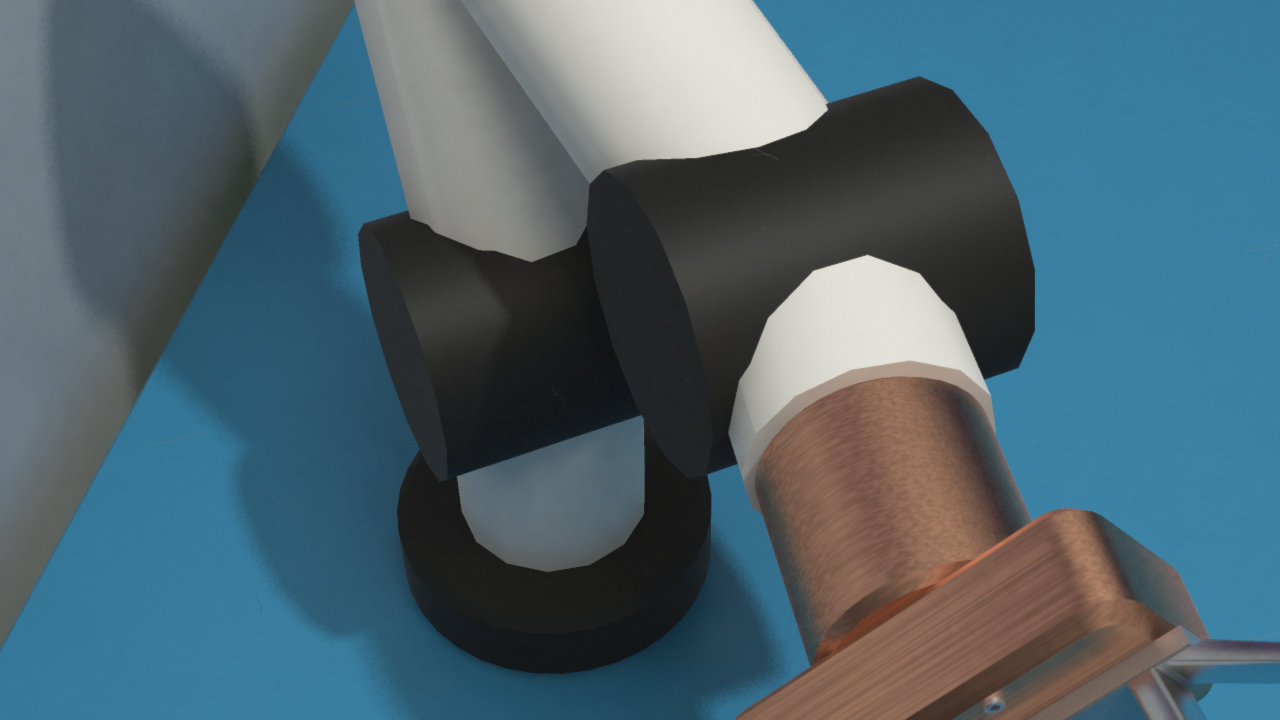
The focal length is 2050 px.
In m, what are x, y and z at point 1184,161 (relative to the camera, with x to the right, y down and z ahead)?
(0.259, -0.095, 0.974)

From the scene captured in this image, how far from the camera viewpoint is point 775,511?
1.765 feet

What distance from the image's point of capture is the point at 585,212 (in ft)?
2.245

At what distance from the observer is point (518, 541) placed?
76.6 centimetres

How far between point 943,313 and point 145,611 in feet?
1.274

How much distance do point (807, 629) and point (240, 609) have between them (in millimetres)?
356

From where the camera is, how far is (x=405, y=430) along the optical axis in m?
0.870

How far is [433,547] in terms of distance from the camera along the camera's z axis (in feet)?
2.574

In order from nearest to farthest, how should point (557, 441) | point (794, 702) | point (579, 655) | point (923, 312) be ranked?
point (794, 702) → point (923, 312) → point (557, 441) → point (579, 655)

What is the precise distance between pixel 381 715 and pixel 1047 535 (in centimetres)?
37.0

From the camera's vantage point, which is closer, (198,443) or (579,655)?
(579,655)

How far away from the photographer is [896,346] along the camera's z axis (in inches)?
21.27

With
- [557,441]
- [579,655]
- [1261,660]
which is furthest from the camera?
[579,655]

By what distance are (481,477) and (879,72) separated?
0.375 meters

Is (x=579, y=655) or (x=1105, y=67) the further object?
(x=1105, y=67)

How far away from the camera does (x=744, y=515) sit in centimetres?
83.6

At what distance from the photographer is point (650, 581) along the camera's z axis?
0.772 meters

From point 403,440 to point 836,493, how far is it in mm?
379

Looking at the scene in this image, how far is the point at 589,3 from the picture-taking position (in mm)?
591

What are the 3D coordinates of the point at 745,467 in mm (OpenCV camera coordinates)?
(29, 29, 555)

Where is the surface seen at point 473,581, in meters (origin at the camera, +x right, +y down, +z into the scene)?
(-0.063, 0.084, 0.774)

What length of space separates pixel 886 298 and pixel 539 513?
234 mm

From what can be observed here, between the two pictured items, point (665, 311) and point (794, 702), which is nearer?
point (794, 702)
